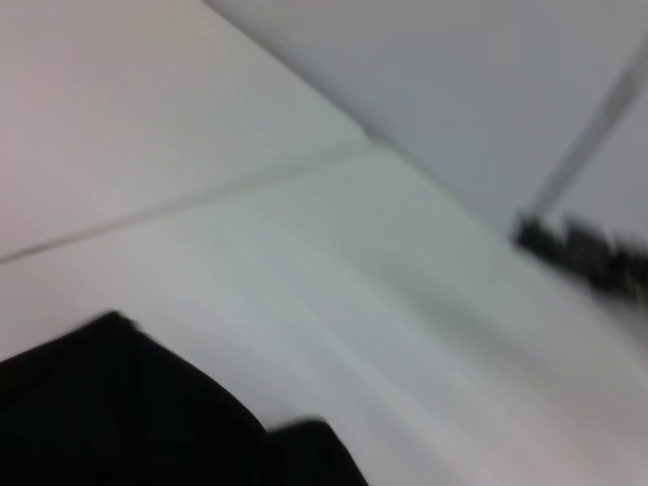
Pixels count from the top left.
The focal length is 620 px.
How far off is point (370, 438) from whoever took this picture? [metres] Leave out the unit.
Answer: 0.375
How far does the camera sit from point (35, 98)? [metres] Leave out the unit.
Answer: 0.488
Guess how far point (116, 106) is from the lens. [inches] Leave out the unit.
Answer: 20.7
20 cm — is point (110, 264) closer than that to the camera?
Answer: no
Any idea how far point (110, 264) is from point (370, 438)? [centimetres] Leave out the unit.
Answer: 19.4
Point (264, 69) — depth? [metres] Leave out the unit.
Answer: 0.702
